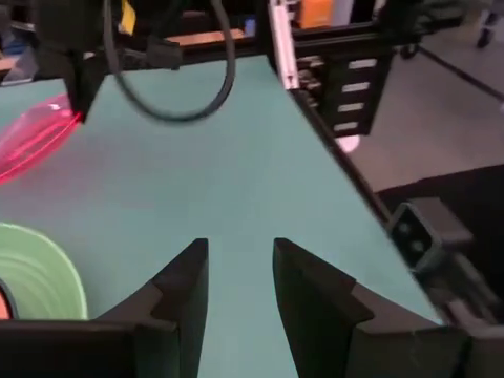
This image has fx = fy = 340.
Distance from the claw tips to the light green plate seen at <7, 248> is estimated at 0.256 meters.
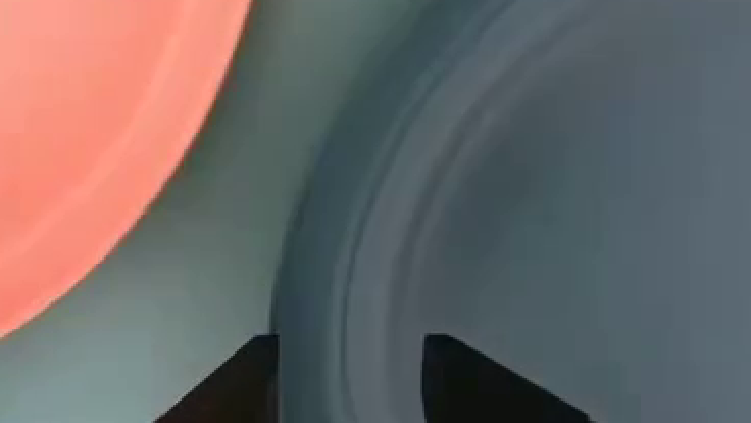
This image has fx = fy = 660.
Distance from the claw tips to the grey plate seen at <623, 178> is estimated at 0.075 meters.
